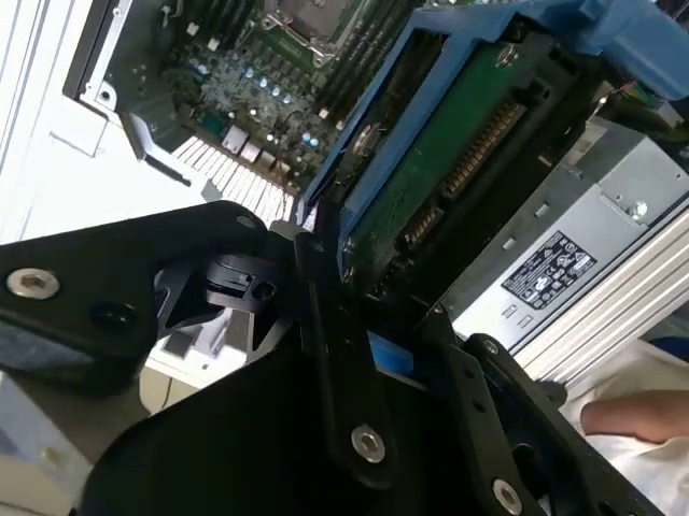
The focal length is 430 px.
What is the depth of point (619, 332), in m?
0.611
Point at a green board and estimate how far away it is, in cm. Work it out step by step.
Location: (477, 91)
Endpoints: (353, 267), (495, 66)
Size in pixels = √((495 - 353)² + (267 - 66)²) = 246 px
Actual size ≈ 6.4 cm
Distance = focal length × actual size / size in pixels = 430 × 6.4 / 246 = 11.2 cm
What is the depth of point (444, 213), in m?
0.104
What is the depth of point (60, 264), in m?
0.072
